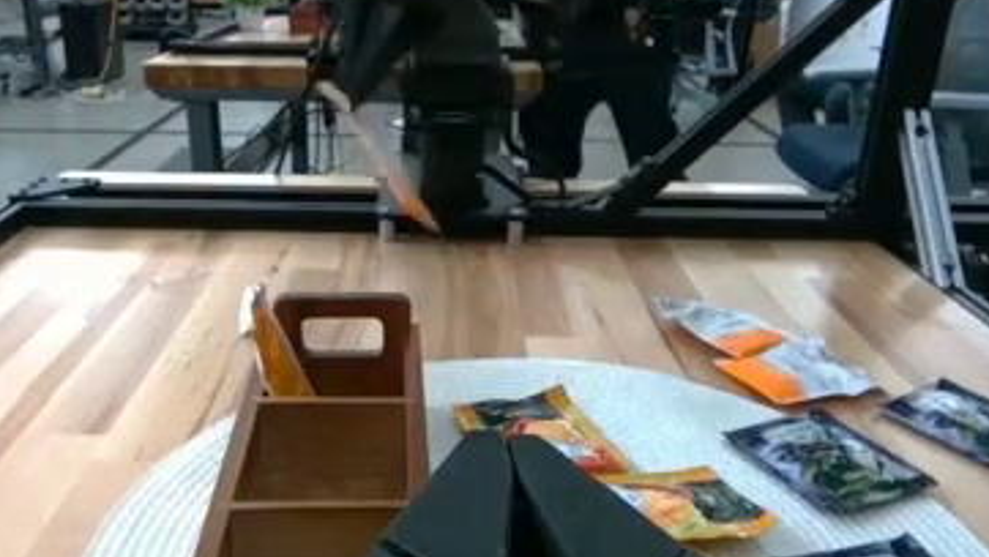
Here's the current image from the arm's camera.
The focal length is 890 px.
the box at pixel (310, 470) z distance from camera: 38.0 cm
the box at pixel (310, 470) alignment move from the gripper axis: left: 6.6 cm and down: 13.2 cm
